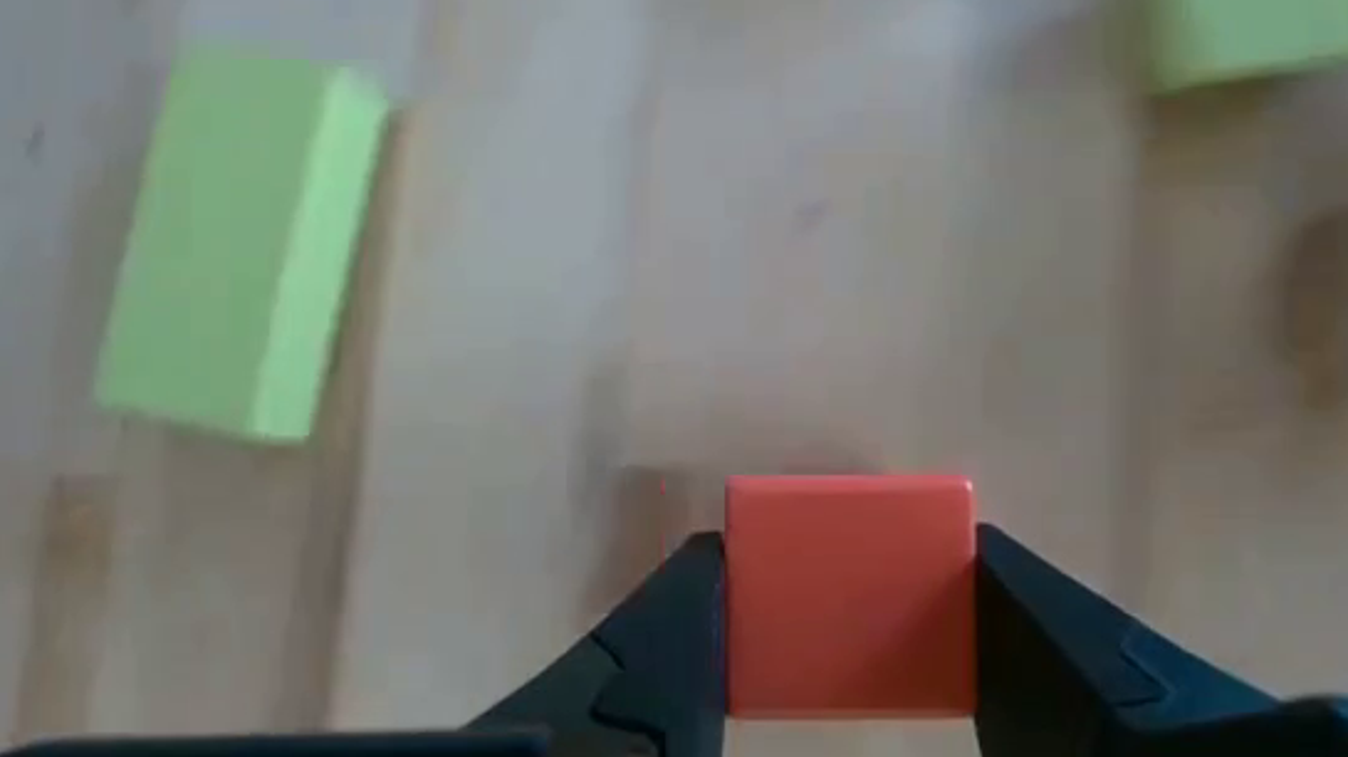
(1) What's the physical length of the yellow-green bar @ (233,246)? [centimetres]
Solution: approximately 5.8 centimetres
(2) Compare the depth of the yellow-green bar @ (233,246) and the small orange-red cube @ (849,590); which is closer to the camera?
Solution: the small orange-red cube
